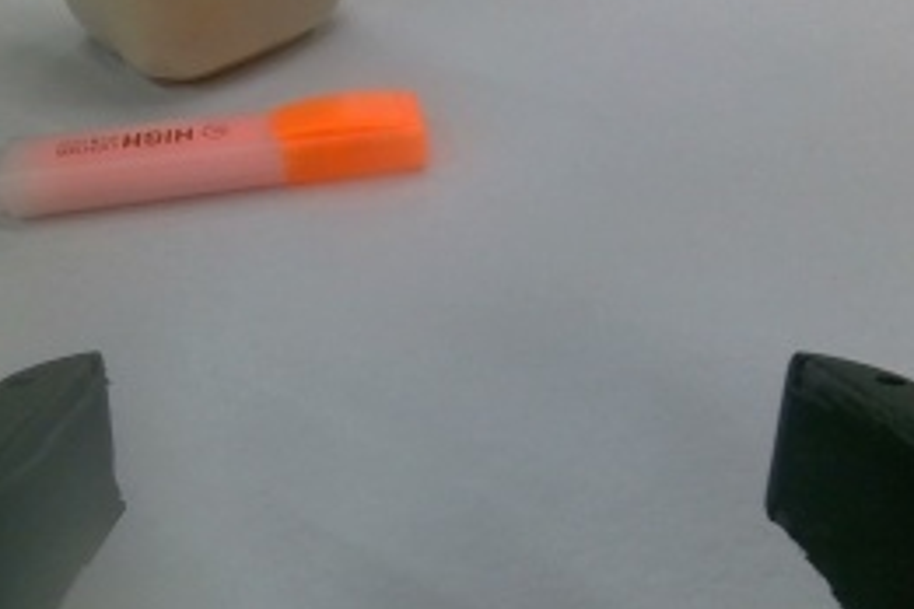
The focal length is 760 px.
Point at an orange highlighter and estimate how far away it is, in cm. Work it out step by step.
Pixel: (341, 134)
Opposite edges: (204, 121), (214, 190)
Size in pixels = sqrt((214 - 204)**2 + (190 - 121)**2) = 70 px
Physical size ~ 2.0 cm
Depth = focal length * physical size / size in pixels = 760 * 2.0 / 70 = 21.7 cm
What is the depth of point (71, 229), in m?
0.204
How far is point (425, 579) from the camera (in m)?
0.134
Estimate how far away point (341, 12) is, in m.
0.275
